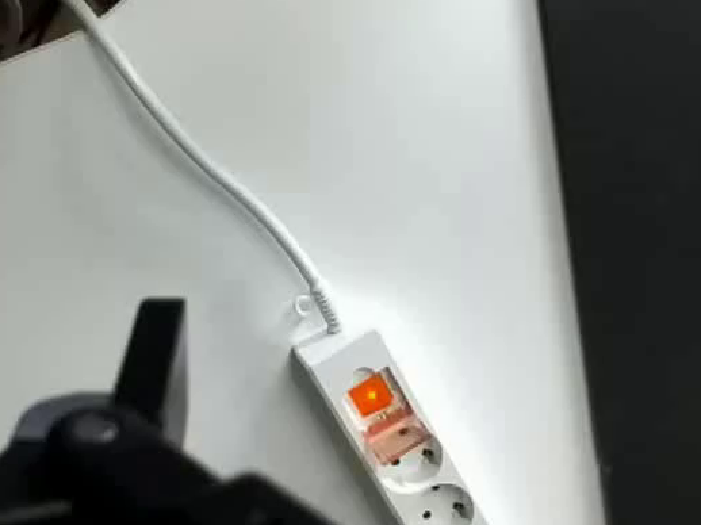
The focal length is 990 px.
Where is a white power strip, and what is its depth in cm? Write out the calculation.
Location: (353, 372)
Edges: (362, 467), (432, 425)
Apparent span = sqrt((432 - 362)**2 + (467 - 425)**2) = 82 px
Real span ~ 4.8 cm
Depth = focal length * real span / apparent span = 990 * 4.8 / 82 = 58.0 cm
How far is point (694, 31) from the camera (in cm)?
60.9
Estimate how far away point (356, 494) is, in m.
0.62
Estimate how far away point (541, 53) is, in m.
0.59
